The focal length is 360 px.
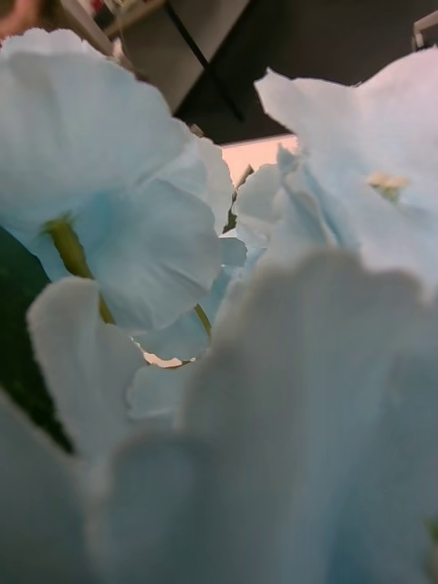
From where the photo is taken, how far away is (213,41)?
2730mm

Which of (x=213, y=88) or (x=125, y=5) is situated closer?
(x=125, y=5)

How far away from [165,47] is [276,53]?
2.620ft

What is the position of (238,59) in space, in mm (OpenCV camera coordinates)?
(170, -1645, 2501)

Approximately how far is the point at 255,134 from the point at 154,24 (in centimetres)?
123.7

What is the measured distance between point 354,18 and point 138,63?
1.359 metres

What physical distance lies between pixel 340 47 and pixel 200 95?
3.546 ft

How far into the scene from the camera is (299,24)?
223.8 cm

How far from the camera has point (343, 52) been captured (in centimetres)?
182.0

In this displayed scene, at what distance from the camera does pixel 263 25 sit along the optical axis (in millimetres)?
2550

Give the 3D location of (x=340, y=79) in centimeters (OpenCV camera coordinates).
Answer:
(61.3, -103.6, 172.2)

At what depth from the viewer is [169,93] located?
2.605 metres

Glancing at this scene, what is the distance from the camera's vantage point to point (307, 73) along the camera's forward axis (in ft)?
6.281

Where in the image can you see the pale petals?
(273, 411)

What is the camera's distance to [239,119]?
2.101 metres

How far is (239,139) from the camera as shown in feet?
6.569
